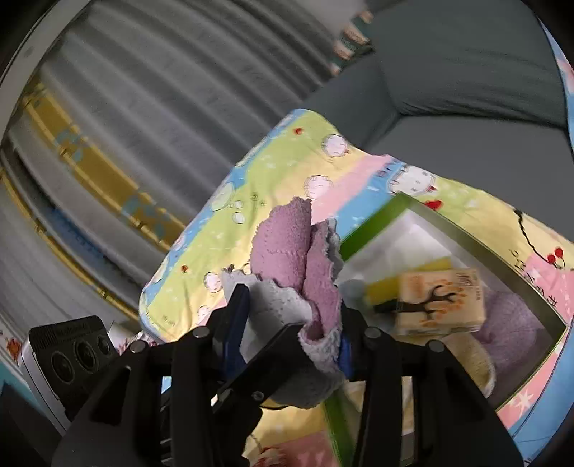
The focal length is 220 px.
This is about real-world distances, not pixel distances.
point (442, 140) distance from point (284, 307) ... 0.488 metres.
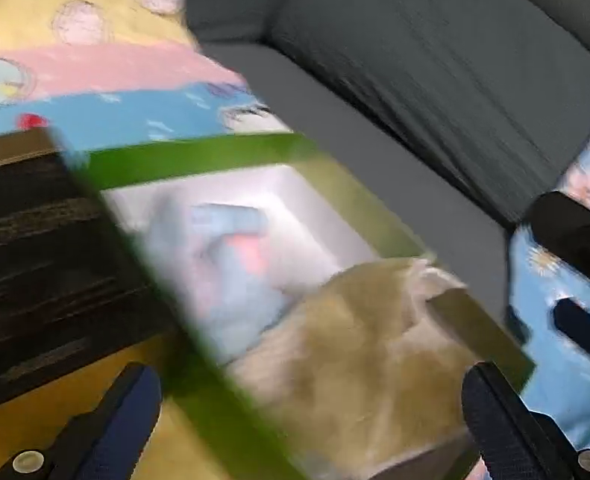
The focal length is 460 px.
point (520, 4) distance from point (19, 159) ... 0.755 metres.
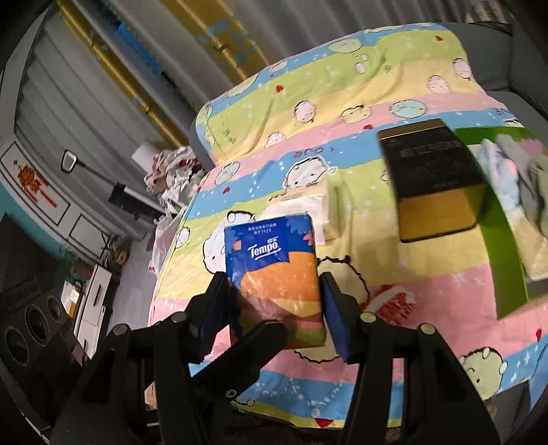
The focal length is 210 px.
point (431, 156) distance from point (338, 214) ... 0.170 metres.
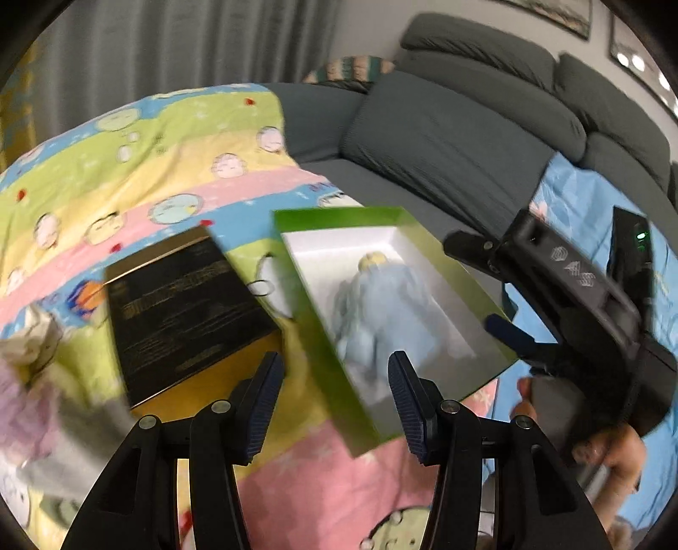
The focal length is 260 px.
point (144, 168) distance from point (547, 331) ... 0.840 metres.
